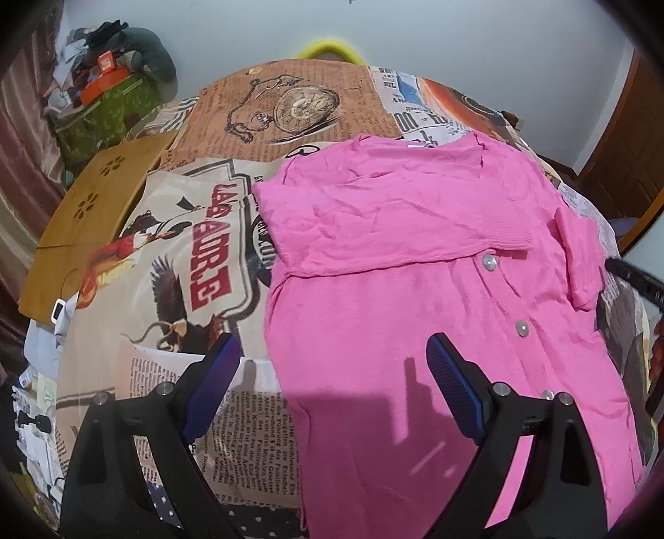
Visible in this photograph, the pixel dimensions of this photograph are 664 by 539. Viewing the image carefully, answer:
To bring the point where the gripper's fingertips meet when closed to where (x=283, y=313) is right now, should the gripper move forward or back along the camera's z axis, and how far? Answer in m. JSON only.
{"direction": "forward", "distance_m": 0.038}

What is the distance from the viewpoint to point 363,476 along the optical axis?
0.340 feet

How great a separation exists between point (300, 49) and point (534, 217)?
1339 millimetres

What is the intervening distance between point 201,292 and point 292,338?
8.6 cm

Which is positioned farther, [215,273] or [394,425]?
[215,273]

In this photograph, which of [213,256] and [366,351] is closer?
[366,351]

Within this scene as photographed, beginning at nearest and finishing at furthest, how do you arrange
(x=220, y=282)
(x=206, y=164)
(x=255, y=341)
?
(x=255, y=341) < (x=220, y=282) < (x=206, y=164)

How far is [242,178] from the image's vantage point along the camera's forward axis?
355 millimetres

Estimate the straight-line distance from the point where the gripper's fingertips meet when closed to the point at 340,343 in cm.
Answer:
3.0

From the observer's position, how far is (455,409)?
77 millimetres

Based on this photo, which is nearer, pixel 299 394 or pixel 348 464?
pixel 348 464

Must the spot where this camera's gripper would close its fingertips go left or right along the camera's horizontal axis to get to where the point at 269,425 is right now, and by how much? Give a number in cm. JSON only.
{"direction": "left", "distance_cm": 3.9}

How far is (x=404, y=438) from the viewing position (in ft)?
0.38

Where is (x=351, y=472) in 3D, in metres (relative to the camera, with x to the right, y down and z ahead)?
(0.010, 0.112, 0.106)

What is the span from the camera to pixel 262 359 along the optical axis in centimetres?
15.6

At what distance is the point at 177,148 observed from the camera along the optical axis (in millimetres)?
356

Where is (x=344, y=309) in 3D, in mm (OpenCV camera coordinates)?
(7, 29, 170)

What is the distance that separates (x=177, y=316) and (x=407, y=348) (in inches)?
6.86

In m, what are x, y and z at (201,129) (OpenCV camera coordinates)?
(-0.254, -0.265, 0.390)

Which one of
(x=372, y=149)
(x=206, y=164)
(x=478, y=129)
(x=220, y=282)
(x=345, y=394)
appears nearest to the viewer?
(x=345, y=394)

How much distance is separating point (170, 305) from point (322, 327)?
0.427 ft

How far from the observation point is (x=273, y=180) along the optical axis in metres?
0.28

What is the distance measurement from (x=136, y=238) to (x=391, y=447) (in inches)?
12.26

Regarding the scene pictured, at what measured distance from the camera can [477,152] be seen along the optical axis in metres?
0.28

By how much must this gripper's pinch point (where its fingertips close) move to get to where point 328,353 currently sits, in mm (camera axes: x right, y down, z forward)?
(-3, 19, 22)

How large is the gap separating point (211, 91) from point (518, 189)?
0.65 meters

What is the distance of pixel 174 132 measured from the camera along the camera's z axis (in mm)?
481
